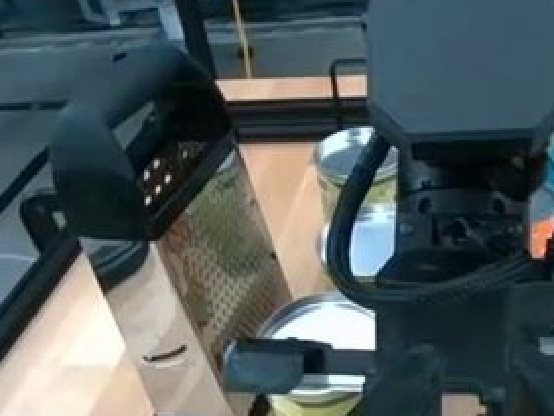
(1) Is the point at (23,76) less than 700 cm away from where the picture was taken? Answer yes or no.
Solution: Yes.
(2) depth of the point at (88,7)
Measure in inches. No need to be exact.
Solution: That's 116 in.
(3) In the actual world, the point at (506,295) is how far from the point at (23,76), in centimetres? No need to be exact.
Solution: About 364 cm.
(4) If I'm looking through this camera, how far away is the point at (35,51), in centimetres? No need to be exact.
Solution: Roughly 379 cm from the viewpoint.
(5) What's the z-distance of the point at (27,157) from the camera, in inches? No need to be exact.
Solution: The depth is 111 in.
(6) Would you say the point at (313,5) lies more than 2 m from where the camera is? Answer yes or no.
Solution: Yes.
